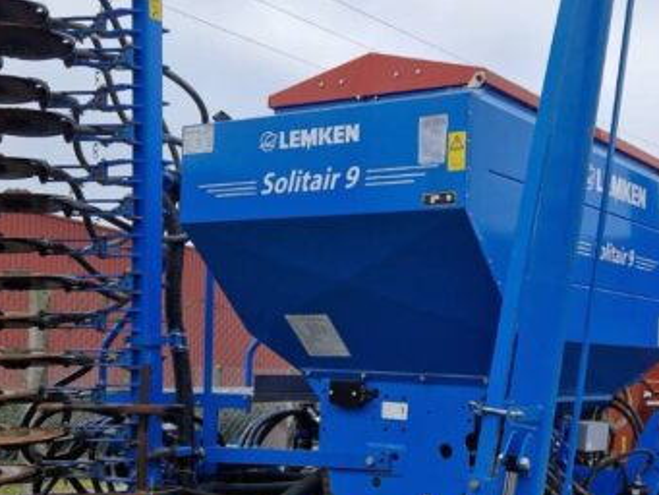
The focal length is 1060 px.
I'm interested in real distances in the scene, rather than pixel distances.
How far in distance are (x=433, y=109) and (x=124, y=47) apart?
1844 mm

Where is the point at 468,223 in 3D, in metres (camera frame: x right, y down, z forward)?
(0.48, -0.08, 3.60)

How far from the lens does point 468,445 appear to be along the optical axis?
3.86m

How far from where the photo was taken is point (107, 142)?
4908 mm

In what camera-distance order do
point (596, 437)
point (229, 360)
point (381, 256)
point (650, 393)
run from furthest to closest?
point (229, 360) → point (650, 393) → point (596, 437) → point (381, 256)

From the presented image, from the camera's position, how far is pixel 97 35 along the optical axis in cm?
493

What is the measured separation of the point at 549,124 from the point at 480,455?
1104mm

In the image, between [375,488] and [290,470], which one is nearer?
[375,488]

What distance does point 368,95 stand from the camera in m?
4.04

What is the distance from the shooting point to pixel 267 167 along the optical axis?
4164mm

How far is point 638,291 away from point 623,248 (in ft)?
0.90

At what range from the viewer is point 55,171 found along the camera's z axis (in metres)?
4.73

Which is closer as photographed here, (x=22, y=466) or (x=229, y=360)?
(x=22, y=466)

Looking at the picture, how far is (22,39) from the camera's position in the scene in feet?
15.3

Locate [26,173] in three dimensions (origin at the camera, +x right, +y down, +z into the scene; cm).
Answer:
(-125, -30, 459)

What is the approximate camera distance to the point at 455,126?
144 inches

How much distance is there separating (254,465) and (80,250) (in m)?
1.22

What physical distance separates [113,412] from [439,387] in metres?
1.49

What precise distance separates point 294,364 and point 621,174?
1582 millimetres

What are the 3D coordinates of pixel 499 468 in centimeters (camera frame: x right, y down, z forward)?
(55, 71, 333)

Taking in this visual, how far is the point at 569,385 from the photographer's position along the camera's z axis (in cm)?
452

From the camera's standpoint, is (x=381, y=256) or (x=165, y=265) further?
(x=165, y=265)

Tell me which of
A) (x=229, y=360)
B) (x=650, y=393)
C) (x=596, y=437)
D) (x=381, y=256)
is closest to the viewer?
(x=381, y=256)
